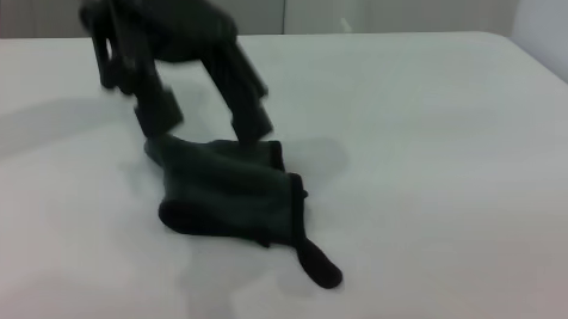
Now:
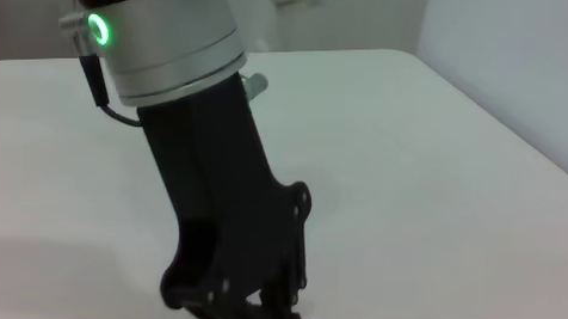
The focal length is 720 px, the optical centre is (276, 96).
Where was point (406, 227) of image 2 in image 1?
[499, 212]
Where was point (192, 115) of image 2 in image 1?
moved
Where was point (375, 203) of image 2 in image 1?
[467, 187]
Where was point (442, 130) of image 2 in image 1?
[536, 116]
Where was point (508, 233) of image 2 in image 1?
out of view
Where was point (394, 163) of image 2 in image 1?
[487, 147]
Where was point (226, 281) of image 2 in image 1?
moved
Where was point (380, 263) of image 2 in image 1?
[472, 246]
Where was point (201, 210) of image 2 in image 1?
moved
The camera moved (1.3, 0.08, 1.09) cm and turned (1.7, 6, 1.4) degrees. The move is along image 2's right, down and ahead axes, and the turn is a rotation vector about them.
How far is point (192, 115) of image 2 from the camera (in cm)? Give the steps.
Match in image 1: it moved, so can't triangulate
Depth ≈ 28.8 cm
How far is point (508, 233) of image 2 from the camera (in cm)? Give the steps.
Match in image 1: out of view, so can't triangulate
Depth ≈ 51.5 cm
